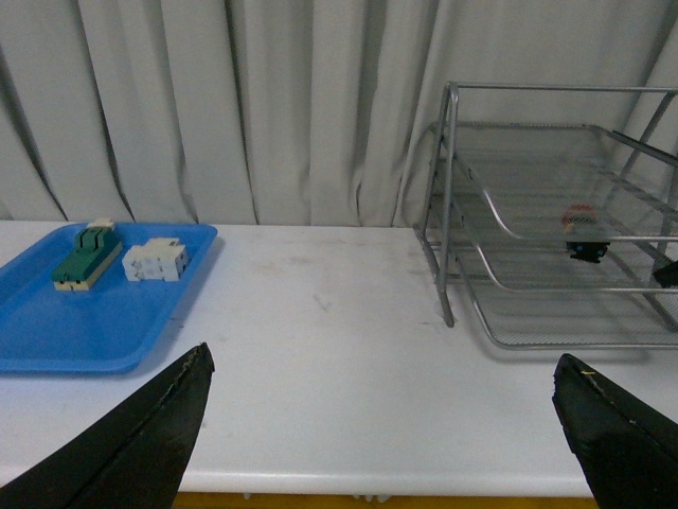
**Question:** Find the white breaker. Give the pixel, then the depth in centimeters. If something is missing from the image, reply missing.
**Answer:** <155, 260>, 57.9 cm

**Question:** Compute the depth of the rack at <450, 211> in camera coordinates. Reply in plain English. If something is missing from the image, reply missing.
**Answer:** Along the camera's viewing axis, the rack at <450, 211> is 53.1 cm out.

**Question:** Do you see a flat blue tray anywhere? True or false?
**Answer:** True.

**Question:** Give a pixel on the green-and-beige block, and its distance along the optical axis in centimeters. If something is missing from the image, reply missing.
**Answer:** <86, 256>, 59.8 cm

